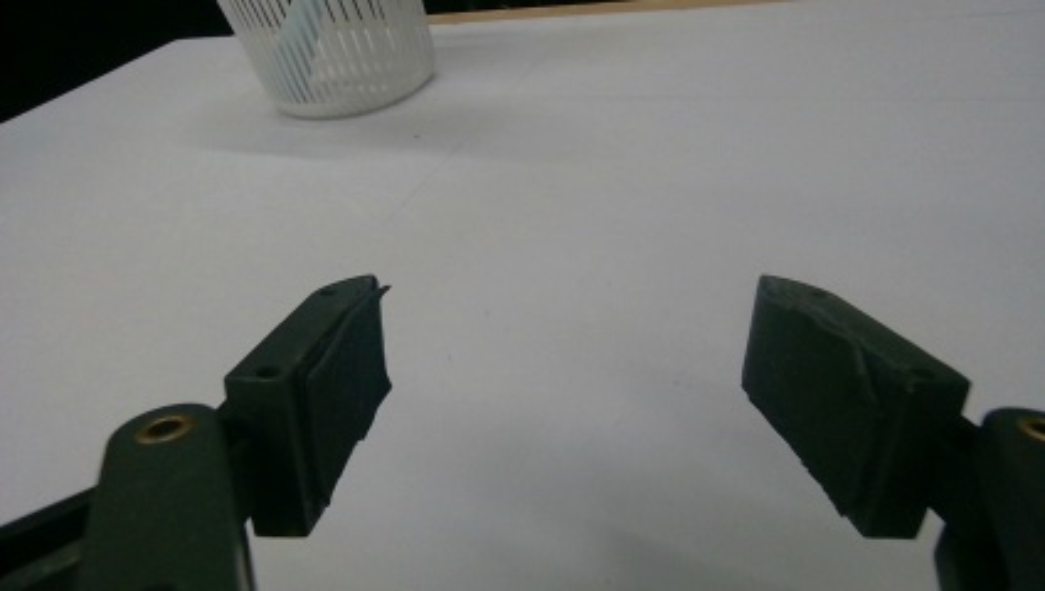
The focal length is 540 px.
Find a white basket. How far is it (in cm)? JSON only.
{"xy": [338, 52], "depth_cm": 32.5}
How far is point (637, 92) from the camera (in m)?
0.305
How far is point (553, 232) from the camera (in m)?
0.224
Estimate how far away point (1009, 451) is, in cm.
5.7
